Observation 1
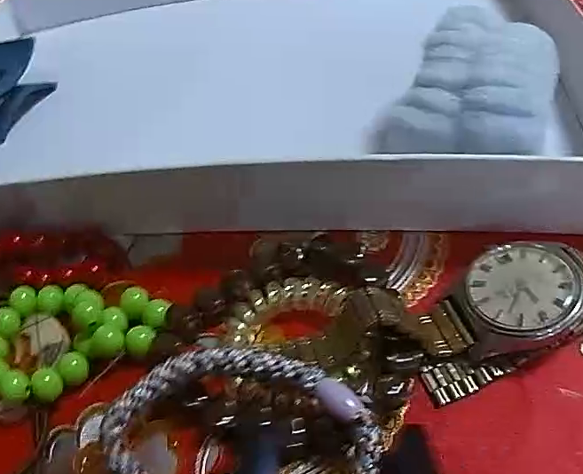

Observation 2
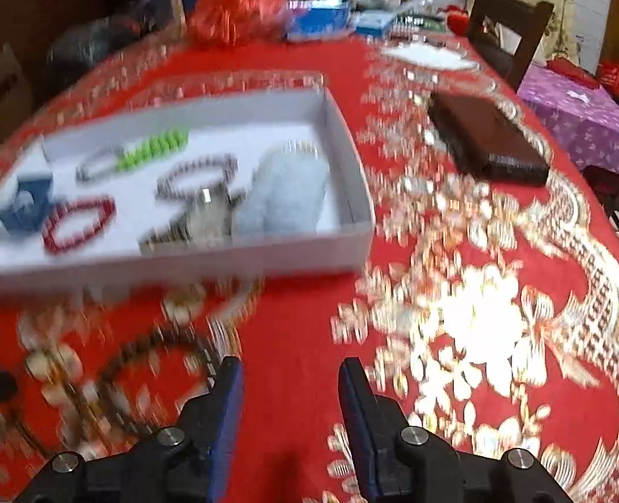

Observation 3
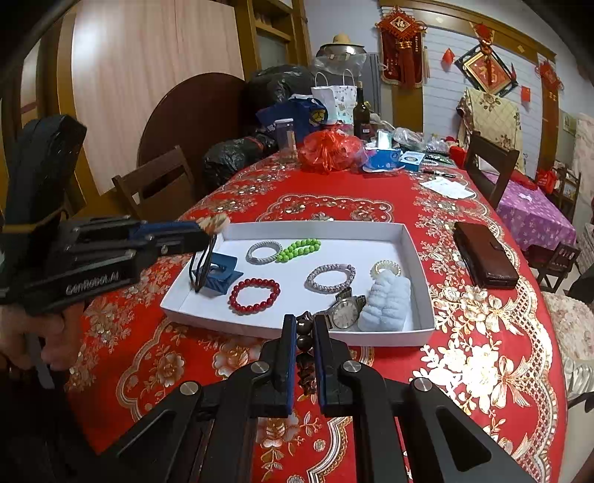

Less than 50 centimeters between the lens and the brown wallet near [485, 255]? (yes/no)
yes

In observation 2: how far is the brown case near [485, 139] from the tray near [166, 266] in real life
29.4 centimeters

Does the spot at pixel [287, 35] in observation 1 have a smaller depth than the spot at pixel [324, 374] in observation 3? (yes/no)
no

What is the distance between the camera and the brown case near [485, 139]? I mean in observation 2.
29.9 centimeters

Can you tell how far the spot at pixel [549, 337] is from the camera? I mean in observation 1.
12.5 centimeters

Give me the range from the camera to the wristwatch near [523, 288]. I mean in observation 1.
13.7 centimeters

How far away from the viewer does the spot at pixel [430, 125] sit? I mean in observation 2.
35.3 centimeters

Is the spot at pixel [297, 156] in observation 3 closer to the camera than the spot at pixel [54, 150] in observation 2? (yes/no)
no

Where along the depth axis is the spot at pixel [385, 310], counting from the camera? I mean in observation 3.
21.8 centimeters

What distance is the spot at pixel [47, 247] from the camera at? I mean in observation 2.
23.3 centimeters

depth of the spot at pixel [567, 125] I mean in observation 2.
134.9 centimeters

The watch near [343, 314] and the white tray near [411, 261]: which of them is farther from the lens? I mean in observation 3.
the white tray

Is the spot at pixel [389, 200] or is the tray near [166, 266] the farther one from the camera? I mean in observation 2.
the spot at pixel [389, 200]

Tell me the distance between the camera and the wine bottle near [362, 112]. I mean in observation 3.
79.2 centimeters

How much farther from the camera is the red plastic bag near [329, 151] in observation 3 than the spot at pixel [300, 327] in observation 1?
52.4 centimeters

